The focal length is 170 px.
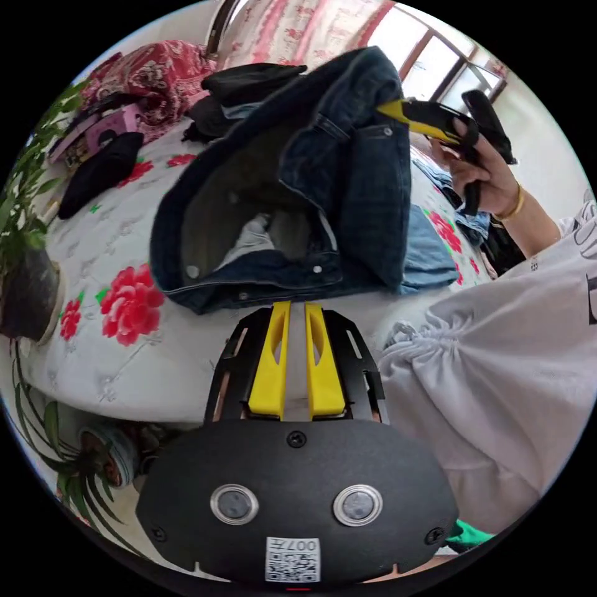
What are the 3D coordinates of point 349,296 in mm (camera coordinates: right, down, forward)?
(76, -10, 265)

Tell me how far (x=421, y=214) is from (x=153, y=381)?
67.1 cm

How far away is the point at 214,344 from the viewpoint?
0.197m

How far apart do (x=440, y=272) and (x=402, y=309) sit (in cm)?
16.2

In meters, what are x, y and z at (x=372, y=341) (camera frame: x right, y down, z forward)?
(0.110, 0.057, 0.249)

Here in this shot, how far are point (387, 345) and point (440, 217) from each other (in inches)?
26.45

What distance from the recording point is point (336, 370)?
0.076m

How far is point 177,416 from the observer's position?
0.530 feet

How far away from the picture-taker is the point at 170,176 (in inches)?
10.87

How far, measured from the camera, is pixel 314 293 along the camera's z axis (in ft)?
0.792

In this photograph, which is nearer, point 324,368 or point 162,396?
point 324,368

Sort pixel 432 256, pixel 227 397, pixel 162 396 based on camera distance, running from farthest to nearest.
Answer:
pixel 432 256 > pixel 162 396 > pixel 227 397

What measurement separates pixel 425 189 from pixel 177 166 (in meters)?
1.014

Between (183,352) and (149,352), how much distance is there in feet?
0.164

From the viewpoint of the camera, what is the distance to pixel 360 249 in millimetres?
247

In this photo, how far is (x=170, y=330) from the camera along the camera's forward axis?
0.614ft

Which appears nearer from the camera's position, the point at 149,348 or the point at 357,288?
the point at 149,348

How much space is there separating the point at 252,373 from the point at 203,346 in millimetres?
157

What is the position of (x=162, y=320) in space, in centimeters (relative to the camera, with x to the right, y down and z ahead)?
(-18.3, 2.3, 18.8)

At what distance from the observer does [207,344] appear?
195 mm

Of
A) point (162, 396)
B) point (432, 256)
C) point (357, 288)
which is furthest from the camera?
point (432, 256)

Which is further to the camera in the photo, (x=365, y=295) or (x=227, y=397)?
(x=365, y=295)

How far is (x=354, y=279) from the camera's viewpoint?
0.268m
